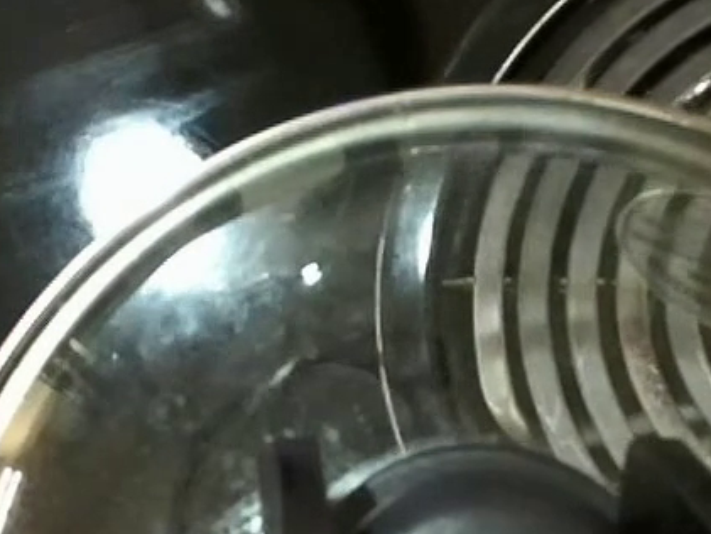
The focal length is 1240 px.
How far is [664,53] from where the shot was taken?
12.79 inches

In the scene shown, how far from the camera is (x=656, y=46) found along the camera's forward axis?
1.067 ft

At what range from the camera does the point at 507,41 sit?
33.5 cm

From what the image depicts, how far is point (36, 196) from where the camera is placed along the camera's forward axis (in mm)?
338

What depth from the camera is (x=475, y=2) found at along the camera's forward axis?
0.341 m

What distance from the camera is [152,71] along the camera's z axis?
13.49 inches
